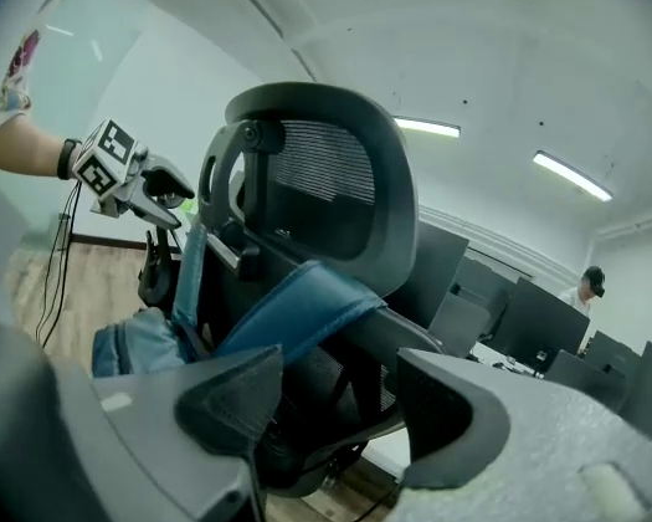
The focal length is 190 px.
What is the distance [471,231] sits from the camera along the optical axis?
2.437 metres

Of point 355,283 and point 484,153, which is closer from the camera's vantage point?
point 355,283

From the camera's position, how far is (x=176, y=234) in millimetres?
775

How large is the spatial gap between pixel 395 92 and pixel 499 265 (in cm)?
304.9

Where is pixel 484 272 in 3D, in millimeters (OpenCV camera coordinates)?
(746, 57, 714)

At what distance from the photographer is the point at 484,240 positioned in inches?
91.65

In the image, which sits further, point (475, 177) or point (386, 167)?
point (475, 177)

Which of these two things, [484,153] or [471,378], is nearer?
[471,378]

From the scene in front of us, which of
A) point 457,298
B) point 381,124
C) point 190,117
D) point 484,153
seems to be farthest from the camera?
point 484,153

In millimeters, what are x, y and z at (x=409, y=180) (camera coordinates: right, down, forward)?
(70, -68, 143)

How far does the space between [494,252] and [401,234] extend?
3279 millimetres

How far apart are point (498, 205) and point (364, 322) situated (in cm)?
331.0

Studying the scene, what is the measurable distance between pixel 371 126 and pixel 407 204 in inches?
2.84

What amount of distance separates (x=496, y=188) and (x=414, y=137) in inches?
61.42

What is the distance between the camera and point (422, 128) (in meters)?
1.946

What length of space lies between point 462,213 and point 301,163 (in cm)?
320.8

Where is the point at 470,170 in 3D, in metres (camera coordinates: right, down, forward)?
(2.183, -1.384, 2.241)

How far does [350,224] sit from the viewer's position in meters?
0.176

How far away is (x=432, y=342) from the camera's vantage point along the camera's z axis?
0.129 meters

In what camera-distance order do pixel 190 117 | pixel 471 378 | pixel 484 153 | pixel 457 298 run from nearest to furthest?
pixel 471 378
pixel 457 298
pixel 190 117
pixel 484 153

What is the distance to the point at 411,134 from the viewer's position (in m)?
2.646

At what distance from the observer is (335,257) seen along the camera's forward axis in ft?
0.612

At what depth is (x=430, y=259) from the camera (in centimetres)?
51.8
